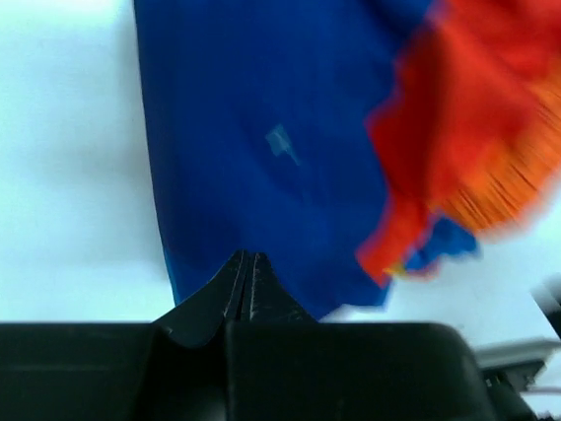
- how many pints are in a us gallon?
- there are 8 pints in a us gallon.
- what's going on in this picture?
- a black gripper is pointing at some crumpled fabric, part of it blue and part of it red and orange, on a pale surface.
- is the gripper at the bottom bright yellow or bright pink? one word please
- black
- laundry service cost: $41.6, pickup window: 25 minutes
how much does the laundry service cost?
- the laundry service costs $41.6.
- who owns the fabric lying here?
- i can't tell who owns it from a photo.
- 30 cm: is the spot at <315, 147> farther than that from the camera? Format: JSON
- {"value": false}
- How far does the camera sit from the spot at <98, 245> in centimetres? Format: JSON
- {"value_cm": 25.5}
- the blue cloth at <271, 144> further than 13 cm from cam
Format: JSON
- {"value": true}
